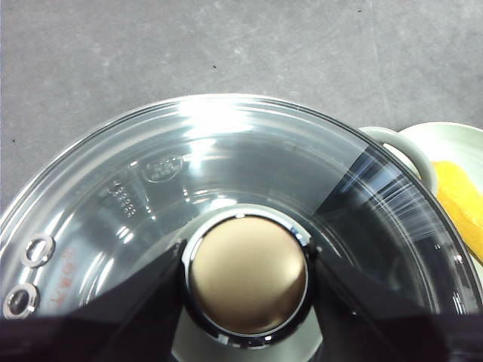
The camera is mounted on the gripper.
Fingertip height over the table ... 18 cm
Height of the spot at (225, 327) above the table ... 19 cm
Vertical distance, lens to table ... 31 cm
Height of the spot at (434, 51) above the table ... 0 cm
